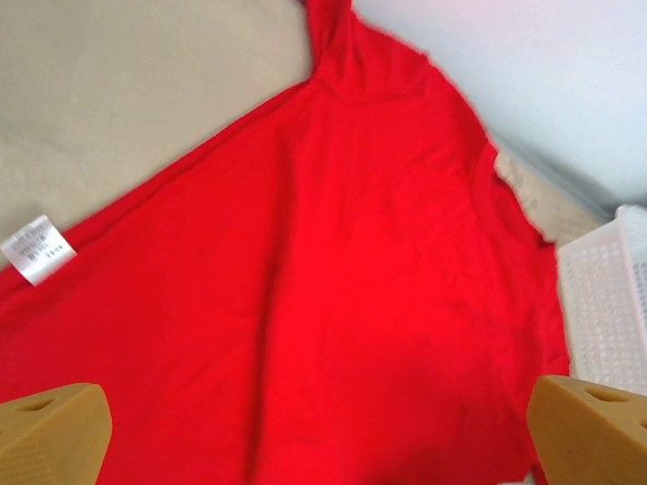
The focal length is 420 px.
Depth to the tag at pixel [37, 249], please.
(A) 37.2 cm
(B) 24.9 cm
(B) 24.9 cm

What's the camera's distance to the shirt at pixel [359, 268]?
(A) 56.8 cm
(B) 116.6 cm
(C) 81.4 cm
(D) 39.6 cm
(D) 39.6 cm

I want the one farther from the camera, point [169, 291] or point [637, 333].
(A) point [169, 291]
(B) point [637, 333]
(B) point [637, 333]

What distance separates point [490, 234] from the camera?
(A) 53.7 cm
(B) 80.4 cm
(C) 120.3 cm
(A) 53.7 cm

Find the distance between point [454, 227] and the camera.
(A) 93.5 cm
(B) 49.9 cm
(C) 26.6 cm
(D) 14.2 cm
(B) 49.9 cm

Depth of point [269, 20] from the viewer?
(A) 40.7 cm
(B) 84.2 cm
(A) 40.7 cm

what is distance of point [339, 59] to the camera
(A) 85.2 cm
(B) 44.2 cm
(B) 44.2 cm

